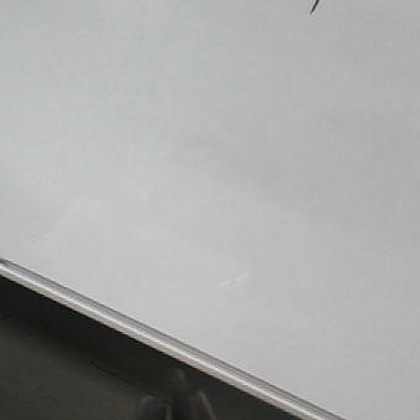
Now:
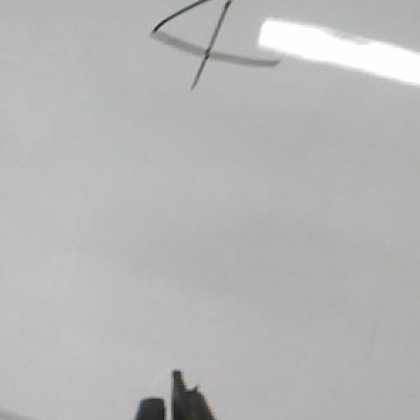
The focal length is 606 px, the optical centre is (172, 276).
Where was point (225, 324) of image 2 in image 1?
[311, 252]
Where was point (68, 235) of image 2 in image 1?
[166, 143]
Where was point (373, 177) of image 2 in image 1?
out of view
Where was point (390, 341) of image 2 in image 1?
out of view
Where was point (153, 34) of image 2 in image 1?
out of view
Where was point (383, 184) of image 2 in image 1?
out of view
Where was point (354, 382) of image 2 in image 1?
out of view
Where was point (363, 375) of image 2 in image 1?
out of view
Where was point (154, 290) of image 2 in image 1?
[245, 208]
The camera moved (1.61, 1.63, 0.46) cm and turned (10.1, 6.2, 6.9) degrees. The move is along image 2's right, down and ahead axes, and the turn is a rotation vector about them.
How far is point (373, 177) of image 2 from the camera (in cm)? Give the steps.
In image 1: out of view, so can't triangulate
Depth by eye ≈ 39.6 cm
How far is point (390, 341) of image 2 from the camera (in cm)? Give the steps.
In image 1: out of view, so can't triangulate
Depth by eye ≈ 42.4 cm
